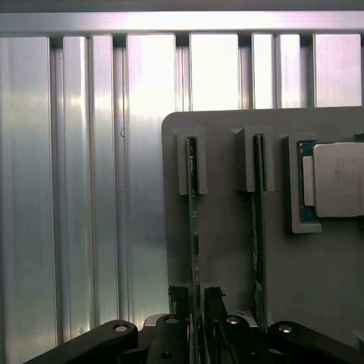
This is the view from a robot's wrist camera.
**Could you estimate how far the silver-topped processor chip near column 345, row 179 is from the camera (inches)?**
6.7 in.

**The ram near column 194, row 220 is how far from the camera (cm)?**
17.2 cm.

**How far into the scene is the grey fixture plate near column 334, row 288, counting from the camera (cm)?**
18.4 cm.

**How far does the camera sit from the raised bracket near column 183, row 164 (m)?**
0.163 m.

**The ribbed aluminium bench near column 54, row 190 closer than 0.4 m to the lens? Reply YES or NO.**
YES.

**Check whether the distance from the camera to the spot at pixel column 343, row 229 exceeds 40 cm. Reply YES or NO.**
NO.

